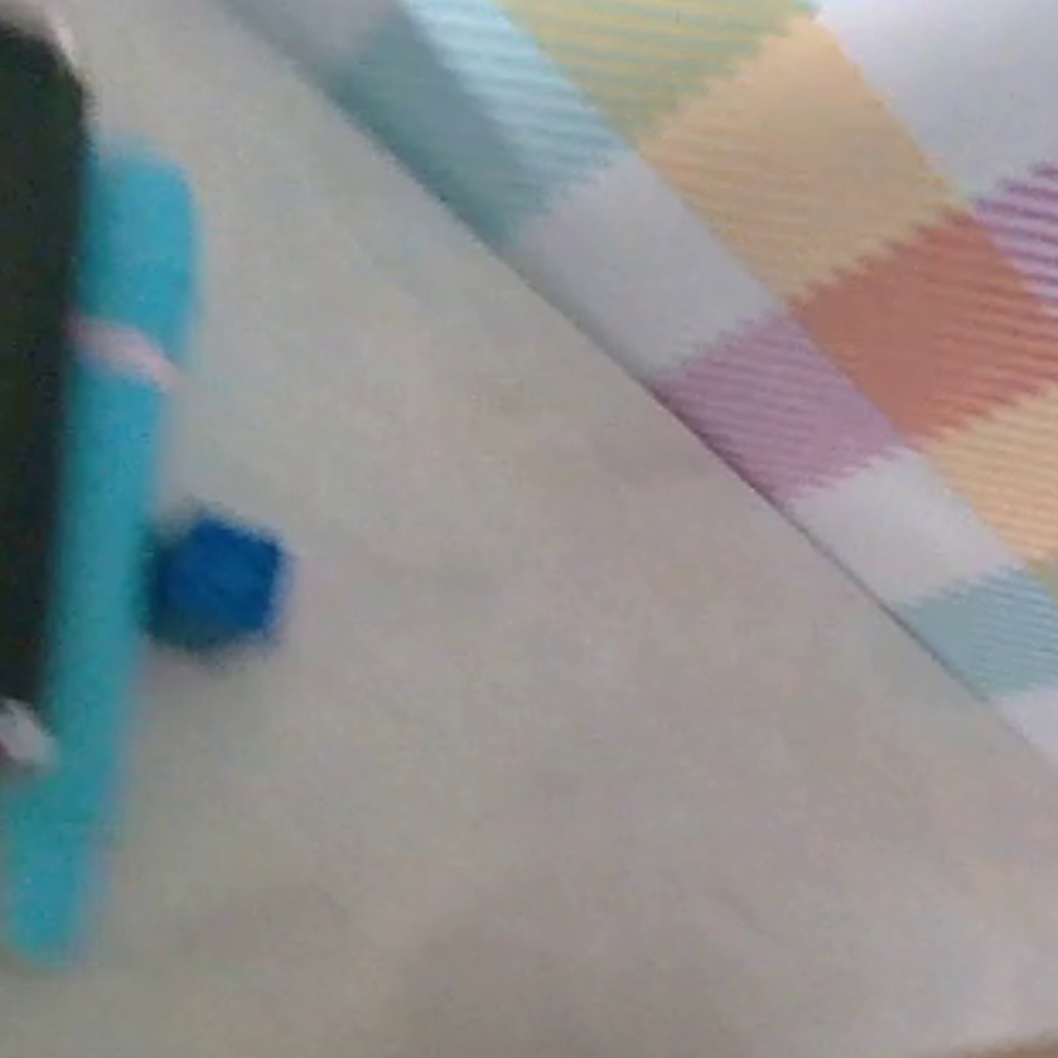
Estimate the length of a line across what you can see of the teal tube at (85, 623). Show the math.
Real size ~ 23.4 cm
Edges: (37, 960), (153, 159)
Size in pixels = sqrt((153 - 37)**2 + (960 - 159)**2) = 809 px
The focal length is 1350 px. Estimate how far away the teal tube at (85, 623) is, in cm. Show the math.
Depth = focal length * real size / size in pixels = 1350 * 23.4 / 809 = 39.0 cm
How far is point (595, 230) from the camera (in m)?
0.522
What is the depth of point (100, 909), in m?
0.387
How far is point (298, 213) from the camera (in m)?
0.476
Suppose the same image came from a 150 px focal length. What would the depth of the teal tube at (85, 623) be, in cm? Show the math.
Depth = focal length * real size / size in pixels = 150 * 23.4 / 809 = 4.3 cm
